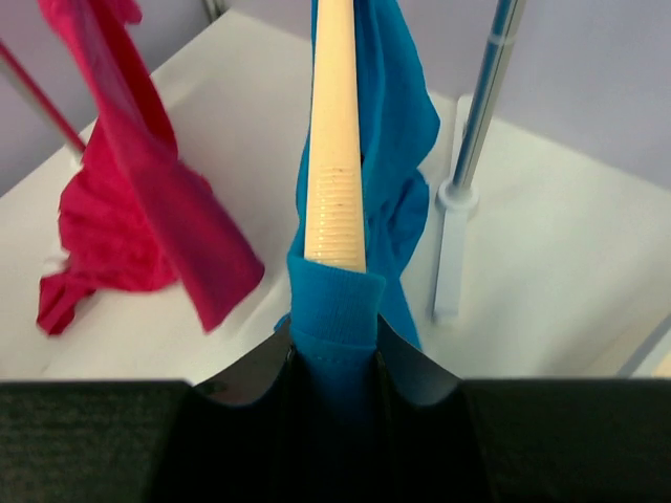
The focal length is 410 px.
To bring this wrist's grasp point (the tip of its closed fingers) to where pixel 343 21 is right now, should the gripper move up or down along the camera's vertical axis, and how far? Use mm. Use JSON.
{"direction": "up", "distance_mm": 91}

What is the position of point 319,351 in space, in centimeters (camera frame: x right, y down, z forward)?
(-0.5, 2.2, 9.3)

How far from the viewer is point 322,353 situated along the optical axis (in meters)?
0.093

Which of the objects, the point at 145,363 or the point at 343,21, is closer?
the point at 343,21

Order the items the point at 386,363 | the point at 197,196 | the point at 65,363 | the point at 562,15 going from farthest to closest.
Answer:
the point at 65,363 > the point at 562,15 > the point at 197,196 > the point at 386,363

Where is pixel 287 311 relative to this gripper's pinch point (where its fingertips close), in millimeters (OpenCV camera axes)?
(-63, 50, 365)

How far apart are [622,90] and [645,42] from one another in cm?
6.1

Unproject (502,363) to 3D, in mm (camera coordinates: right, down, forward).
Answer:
(187, 123, 469)

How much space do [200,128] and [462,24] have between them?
0.422 meters

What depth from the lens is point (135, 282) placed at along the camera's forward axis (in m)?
0.534

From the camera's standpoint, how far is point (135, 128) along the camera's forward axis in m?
0.275

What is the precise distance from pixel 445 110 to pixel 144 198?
50.2 cm

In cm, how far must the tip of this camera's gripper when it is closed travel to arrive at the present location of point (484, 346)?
38.2

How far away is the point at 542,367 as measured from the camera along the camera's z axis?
18.26 inches

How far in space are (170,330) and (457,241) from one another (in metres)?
0.379

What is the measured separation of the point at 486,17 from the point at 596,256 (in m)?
0.336

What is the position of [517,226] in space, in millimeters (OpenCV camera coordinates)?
(237, -39, 546)

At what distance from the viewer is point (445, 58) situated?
1.983 ft

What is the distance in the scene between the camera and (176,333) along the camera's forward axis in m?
0.511

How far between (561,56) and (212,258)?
48.2 centimetres

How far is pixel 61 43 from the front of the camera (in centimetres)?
62.5

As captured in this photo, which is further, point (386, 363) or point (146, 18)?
point (146, 18)

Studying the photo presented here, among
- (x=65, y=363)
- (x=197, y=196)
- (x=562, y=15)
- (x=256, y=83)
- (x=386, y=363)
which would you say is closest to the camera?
(x=386, y=363)

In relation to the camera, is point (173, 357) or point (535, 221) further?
point (535, 221)

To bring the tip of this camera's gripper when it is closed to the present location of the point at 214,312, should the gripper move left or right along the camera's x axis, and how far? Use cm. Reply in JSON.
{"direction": "left", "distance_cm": 12.4}

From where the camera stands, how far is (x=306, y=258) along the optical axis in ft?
0.329

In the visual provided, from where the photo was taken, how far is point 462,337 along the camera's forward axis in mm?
485
